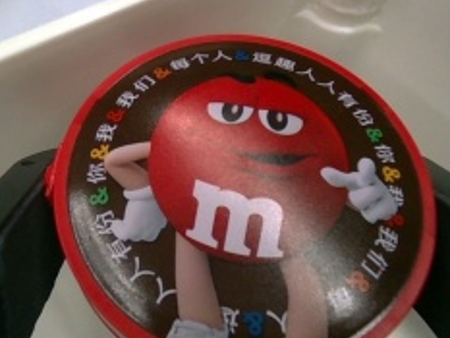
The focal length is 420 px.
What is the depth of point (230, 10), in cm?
10.5
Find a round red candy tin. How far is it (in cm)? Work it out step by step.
Location: (240, 186)
Edge pixels: (53, 203), (433, 203)
Span in pixels = 433 - 53 = 380 px
Physical span ≈ 5.6 cm
Depth = focal length * physical span / span in pixels = 420 * 5.6 / 380 = 6.2 cm
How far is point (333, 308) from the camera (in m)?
0.055
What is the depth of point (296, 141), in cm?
6.6
